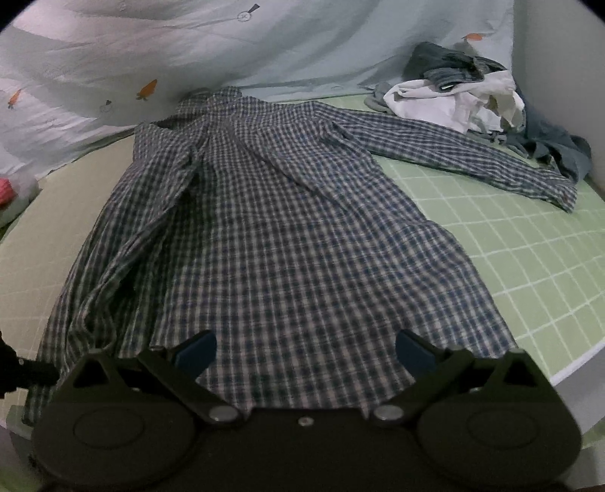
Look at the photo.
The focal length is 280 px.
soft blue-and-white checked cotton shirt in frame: yes
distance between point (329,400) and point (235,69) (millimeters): 626
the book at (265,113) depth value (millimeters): no book in view
